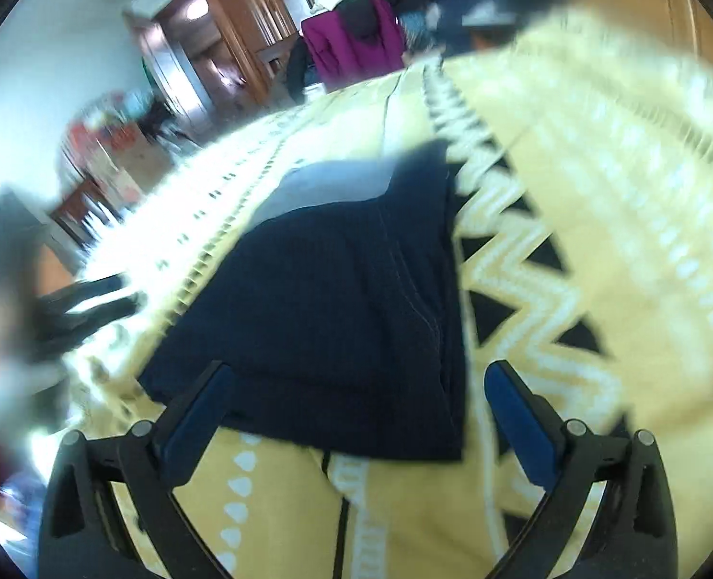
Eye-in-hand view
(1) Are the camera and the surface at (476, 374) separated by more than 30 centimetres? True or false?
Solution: false
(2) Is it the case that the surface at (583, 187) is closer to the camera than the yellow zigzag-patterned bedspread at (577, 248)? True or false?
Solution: false
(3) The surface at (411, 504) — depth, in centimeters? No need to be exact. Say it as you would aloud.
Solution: twelve centimetres
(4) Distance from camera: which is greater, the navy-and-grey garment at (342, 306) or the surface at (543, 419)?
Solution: the navy-and-grey garment at (342, 306)
